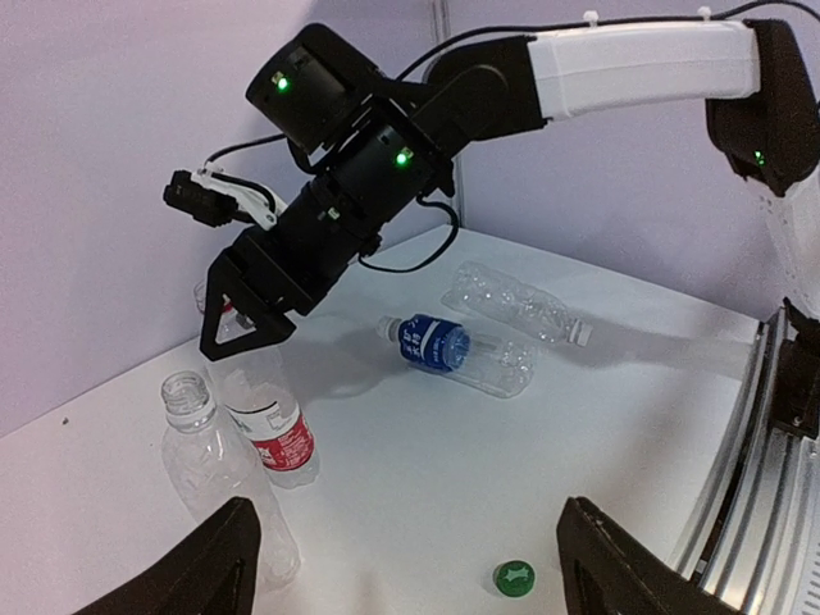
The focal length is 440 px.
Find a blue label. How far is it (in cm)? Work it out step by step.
Position in the image: (423, 333)
Edges: (425, 367), (436, 320)
Span in pixels = √((436 − 425)² + (367 − 320)²) = 48 px
Actual span ≈ 5.9 cm
Distance = focal length × actual span ÷ span in pixels = 440 × 5.9 ÷ 48 = 54.1 cm
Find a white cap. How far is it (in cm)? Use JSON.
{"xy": [579, 333], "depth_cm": 57.3}
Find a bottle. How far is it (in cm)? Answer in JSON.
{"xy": [212, 464], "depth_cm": 23.1}
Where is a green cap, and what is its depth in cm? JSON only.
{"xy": [514, 577], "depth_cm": 28.5}
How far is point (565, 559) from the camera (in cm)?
8.6
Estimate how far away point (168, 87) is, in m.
0.52
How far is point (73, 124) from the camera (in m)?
0.44
